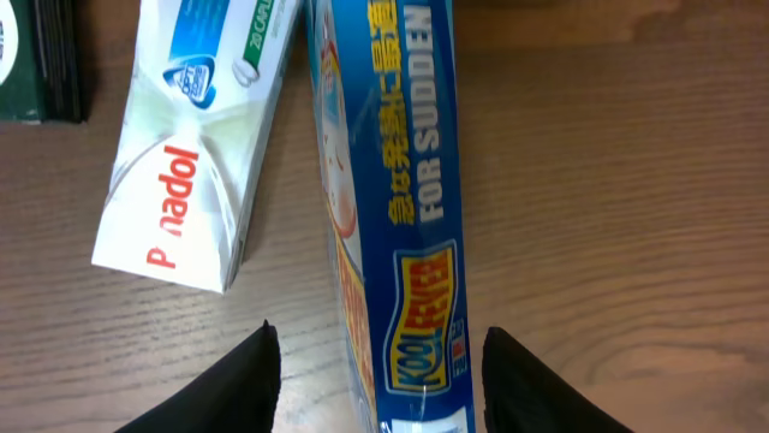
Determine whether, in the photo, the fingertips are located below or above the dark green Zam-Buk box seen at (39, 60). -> below
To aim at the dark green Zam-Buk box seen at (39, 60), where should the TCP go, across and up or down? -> left by 120 mm, up by 64 mm
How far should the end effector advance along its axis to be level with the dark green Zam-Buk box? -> 73 mm
